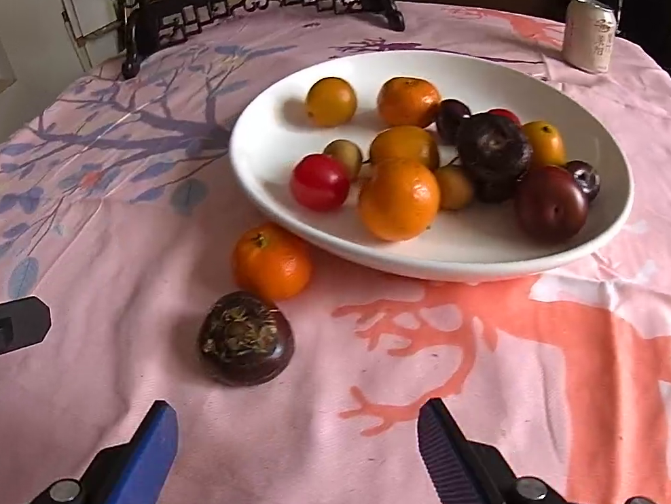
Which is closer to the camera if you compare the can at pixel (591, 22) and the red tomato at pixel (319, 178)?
red tomato

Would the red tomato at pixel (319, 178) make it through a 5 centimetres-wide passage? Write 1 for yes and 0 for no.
1

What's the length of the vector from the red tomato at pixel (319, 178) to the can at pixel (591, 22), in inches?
16.6

